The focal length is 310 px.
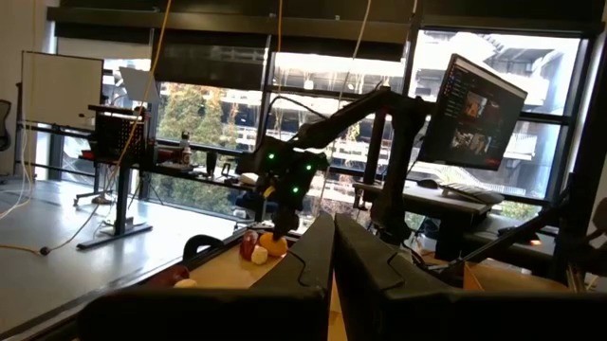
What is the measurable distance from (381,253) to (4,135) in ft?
16.944

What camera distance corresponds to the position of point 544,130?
294.5cm

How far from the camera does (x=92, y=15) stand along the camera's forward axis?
3.748 meters

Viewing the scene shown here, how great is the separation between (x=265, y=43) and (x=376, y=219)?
306.6 centimetres

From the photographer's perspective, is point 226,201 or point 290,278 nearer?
point 290,278

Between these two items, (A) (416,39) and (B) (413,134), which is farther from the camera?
(A) (416,39)

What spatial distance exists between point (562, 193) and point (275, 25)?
323.5 centimetres

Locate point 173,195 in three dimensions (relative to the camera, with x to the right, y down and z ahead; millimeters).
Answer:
(-1639, 271, 3771)

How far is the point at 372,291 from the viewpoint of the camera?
0.063 meters

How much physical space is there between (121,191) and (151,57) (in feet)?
5.815

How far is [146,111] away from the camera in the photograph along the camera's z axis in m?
2.213

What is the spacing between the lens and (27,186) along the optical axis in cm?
377.4

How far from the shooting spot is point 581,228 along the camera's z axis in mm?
624

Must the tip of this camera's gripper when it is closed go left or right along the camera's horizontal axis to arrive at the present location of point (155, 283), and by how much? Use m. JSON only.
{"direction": "left", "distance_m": 0.241}

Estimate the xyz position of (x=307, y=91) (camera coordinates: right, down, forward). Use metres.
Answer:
(0.016, -0.886, 3.308)

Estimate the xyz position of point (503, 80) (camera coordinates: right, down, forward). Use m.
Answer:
(0.730, -0.344, 1.129)

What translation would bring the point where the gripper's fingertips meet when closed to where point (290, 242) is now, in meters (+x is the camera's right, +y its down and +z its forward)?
(-0.051, 0.160, 0.695)

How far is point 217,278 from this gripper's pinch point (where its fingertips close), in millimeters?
526

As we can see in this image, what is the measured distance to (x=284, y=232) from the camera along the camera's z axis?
2.174 feet

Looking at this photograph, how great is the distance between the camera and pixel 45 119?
136.76 inches

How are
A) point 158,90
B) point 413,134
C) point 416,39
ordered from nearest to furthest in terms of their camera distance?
point 413,134 < point 416,39 < point 158,90

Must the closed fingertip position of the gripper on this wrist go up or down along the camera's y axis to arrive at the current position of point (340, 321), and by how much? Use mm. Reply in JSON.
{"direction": "down", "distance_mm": 218}

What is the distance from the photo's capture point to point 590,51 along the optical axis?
9.069 ft

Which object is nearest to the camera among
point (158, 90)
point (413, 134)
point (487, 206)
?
point (413, 134)

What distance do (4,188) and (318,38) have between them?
397.3cm

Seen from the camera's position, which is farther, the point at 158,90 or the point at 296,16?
the point at 158,90

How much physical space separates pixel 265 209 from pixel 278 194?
186.3 centimetres
